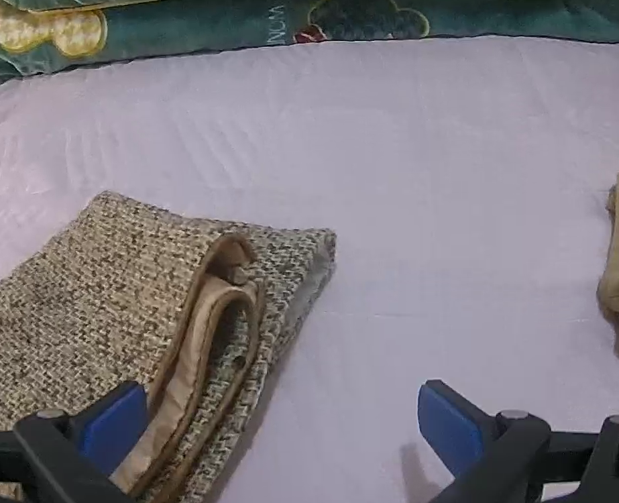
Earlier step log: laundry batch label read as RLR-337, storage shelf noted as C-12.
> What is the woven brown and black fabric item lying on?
A pale pink sheet
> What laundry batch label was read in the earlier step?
RLR-337
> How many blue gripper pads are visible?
Two
> When you look at this picture and think about how far things are from the camera, which would you say is nearer, point column 424, row 168 or the tweed garment at column 54, row 316?
That's the tweed garment at column 54, row 316.
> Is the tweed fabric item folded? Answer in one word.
Yes
